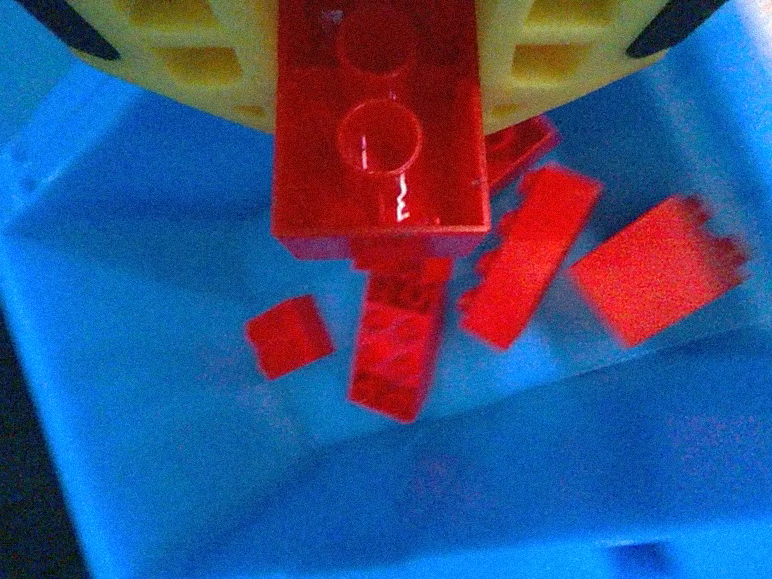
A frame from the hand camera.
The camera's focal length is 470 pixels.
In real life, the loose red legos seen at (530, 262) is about 6.4 cm long.
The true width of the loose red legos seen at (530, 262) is 2.1 cm.
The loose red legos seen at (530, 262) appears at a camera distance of 15.9 cm.
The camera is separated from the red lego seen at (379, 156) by 6.2 cm.
